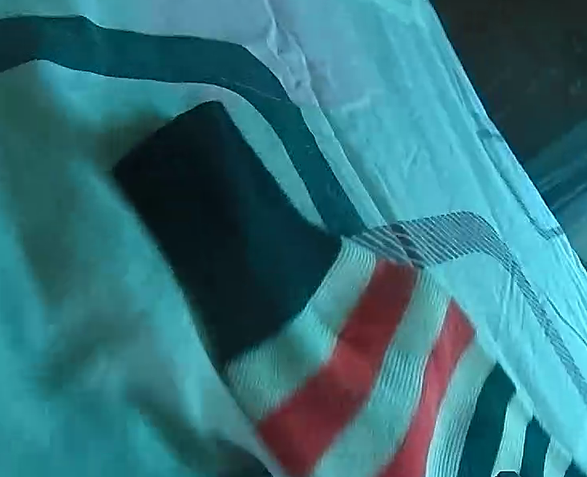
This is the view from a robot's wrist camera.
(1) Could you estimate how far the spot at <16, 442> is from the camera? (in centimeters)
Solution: Approximately 11.7 centimeters.
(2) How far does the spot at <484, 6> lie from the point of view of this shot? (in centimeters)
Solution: I'd say 181.4 centimeters.
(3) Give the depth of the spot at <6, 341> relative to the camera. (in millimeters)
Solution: The depth is 128 millimeters.
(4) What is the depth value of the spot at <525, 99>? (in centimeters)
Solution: Depth: 177.0 centimeters.
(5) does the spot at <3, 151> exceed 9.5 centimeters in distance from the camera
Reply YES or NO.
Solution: YES
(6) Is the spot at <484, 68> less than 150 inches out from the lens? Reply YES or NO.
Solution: YES
